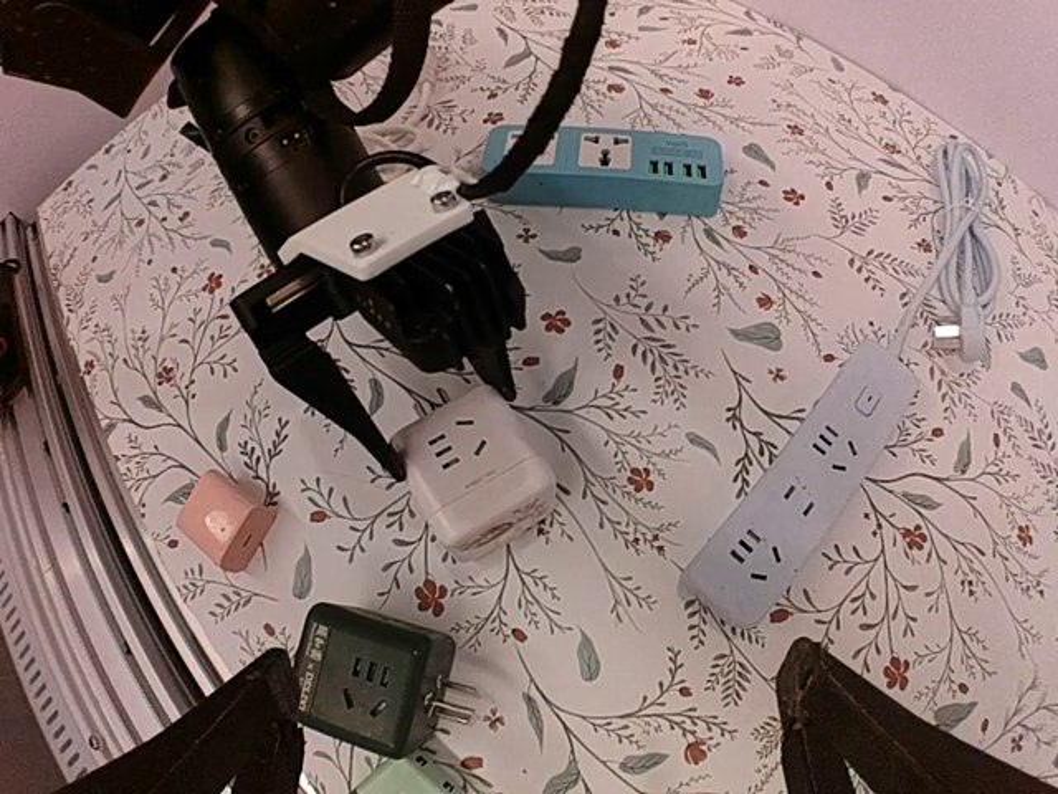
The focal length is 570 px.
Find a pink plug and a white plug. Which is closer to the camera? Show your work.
Pink plug: pixel (222, 521), depth ≈ 26.5 cm
White plug: pixel (483, 487), depth ≈ 23.2 cm
Compare the depths: 23.2 < 26.5
Closer: white plug
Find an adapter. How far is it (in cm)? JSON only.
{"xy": [372, 670], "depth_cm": 20.7}
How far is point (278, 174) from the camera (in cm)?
18.1
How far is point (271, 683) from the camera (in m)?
0.08
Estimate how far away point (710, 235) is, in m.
0.35
